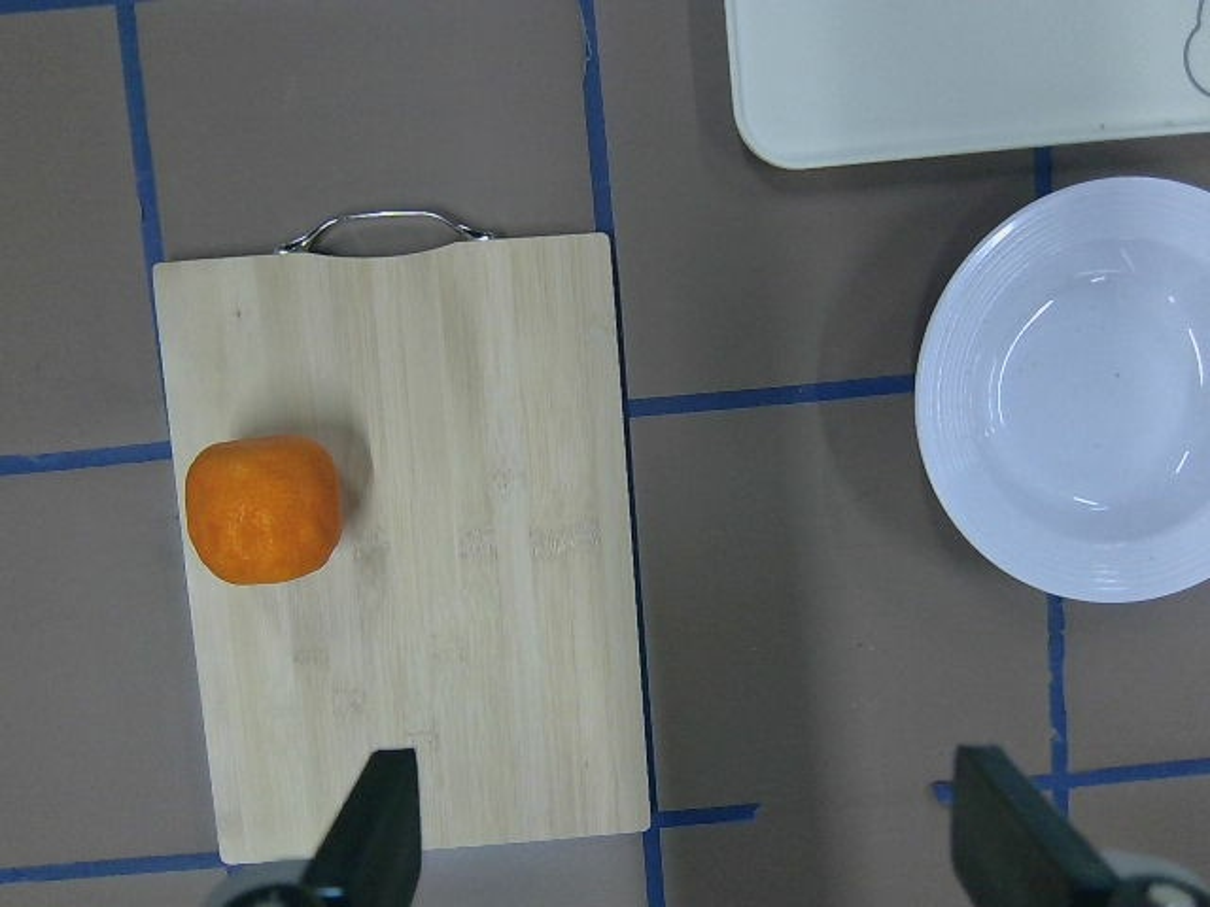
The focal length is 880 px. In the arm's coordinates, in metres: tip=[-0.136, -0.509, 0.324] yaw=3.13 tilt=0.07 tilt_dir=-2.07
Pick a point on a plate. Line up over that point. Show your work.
Plate: at (1065, 395)
Where the gripper would land: (618, 531)
Offset right in the picture ≈ 0.249 m
Offset up in the picture ≈ 0.070 m
Picture right, in the arm's axes = (cos(yaw), sin(yaw)) = (cos(3.13), sin(3.13)) = (-1.000, 0.012)
Picture up, in the arm's axes = (-sin(yaw), cos(yaw)) = (-0.012, -1.000)
Move = offset right * picture right + offset up * picture up = 0.249 * (-1.000, 0.012) + 0.070 * (-0.012, -1.000) = (-0.250, -0.067) m
New position = tip + move = (-0.136, -0.509) + (-0.250, -0.067) = (-0.386, -0.576) m
Distance to move = sqrt((-0.250)^2 + (-0.067)^2) = 0.259 m
Already lined up (within 0.02 m)? 0.259 >= 0.02, so no
